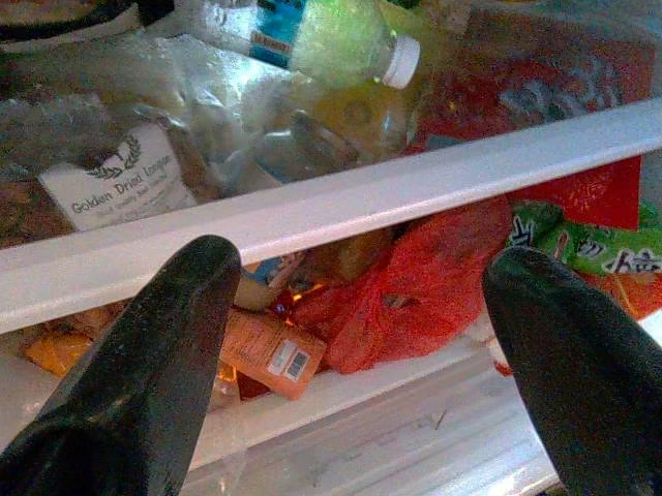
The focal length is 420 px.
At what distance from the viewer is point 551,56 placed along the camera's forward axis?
0.36 meters

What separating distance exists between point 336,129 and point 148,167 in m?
0.15

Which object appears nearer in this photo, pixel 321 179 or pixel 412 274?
pixel 321 179

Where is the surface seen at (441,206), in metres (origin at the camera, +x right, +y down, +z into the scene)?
(0.049, -0.019, 0.193)

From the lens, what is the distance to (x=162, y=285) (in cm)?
7.5

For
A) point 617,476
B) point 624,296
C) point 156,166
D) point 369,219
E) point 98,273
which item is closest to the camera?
point 617,476

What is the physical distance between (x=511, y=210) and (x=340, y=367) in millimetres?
182

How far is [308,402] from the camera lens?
337 mm

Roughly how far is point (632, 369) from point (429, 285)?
0.26 metres

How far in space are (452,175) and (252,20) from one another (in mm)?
147

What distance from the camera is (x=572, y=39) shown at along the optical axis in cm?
36.2

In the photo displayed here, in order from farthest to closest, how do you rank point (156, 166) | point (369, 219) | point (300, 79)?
1. point (300, 79)
2. point (156, 166)
3. point (369, 219)

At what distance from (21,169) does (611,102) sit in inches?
16.12

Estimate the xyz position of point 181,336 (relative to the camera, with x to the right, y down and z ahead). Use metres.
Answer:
(-0.024, 0.014, 0.067)

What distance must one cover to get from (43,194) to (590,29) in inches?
16.86

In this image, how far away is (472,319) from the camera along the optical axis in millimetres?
320

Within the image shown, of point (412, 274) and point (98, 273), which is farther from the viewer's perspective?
point (412, 274)

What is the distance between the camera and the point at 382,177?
0.19 metres

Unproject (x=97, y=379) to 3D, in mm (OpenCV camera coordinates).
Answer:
(-32, 18, 57)

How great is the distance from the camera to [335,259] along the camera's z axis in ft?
1.11

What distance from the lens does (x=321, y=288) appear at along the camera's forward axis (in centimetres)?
34.9

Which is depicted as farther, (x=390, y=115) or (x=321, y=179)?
(x=390, y=115)

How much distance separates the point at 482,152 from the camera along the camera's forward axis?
207 mm
